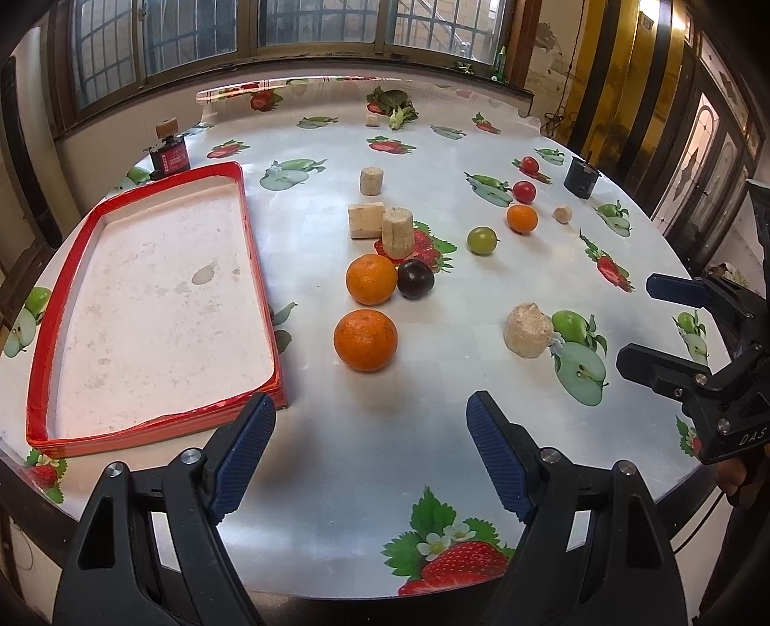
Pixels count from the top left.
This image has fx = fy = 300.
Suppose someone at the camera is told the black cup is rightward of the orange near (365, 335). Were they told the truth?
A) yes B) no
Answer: A
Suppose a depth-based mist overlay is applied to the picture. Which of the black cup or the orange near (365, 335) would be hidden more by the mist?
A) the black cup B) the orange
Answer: A
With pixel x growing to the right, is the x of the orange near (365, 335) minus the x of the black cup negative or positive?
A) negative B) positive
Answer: A
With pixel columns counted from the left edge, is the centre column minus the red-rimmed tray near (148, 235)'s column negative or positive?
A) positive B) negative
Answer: A
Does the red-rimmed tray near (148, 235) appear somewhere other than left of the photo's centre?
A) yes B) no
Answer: B
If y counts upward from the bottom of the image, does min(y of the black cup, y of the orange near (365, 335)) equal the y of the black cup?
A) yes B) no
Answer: B
